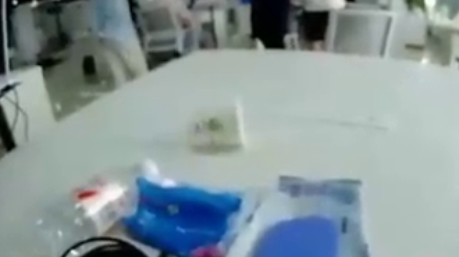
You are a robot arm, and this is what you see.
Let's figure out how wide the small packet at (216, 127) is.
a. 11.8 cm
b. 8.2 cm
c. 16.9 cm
b
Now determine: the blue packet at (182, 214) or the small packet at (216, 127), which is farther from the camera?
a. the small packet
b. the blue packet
a
